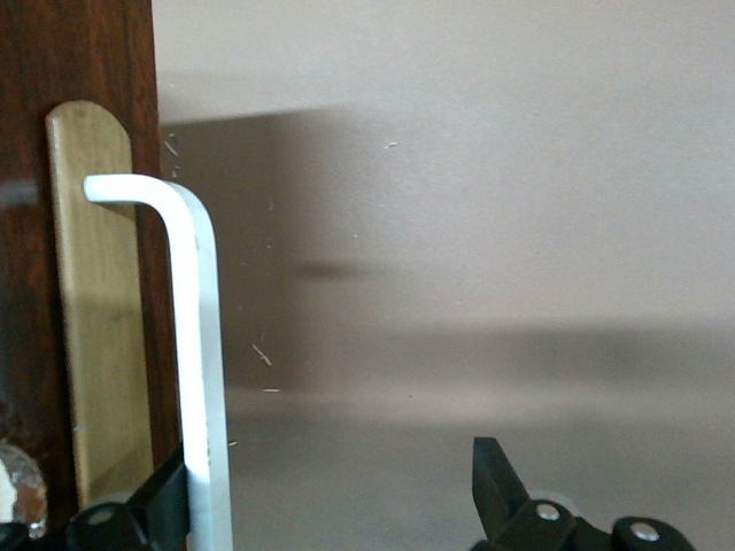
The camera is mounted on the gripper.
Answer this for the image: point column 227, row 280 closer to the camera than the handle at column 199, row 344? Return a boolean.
False
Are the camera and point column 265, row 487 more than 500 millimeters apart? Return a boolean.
False
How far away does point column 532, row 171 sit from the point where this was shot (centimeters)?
23.9
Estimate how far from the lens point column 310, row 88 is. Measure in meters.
0.257
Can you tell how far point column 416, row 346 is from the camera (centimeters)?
26.2
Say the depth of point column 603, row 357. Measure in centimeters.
24.1
